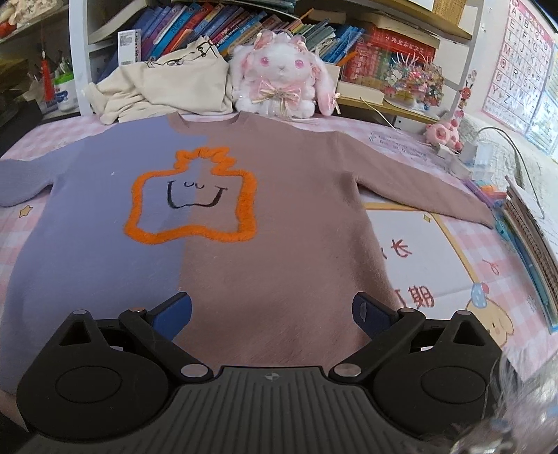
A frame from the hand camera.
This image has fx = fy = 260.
Query: Could you estimate how far point (463, 190) is from the camera?
Result: 39.6 cm
Query: the depth at point (485, 323)?
Result: 20.1 cm
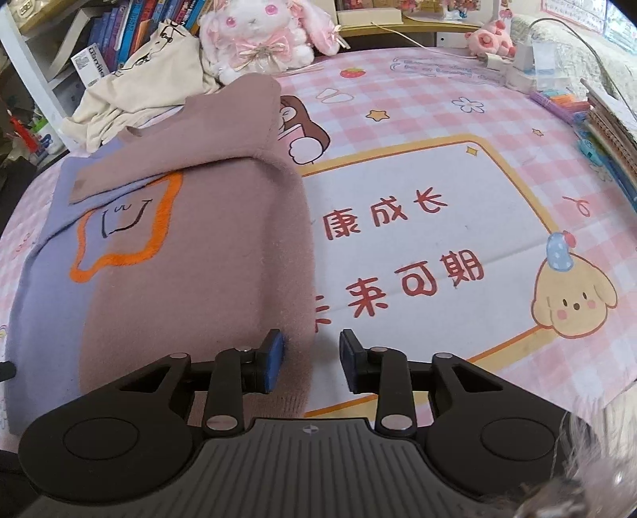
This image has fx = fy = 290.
Query: Could you estimate how far point (291, 137) is from the camera?
Result: 29.3 cm
Query: the depth at point (70, 122)?
Result: 38.1 cm
